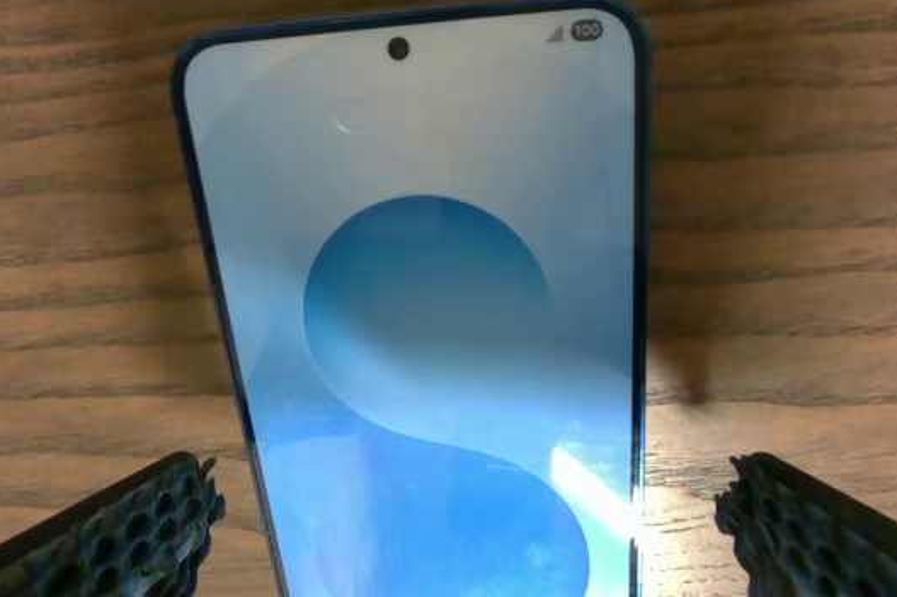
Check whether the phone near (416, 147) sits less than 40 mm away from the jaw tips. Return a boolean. False
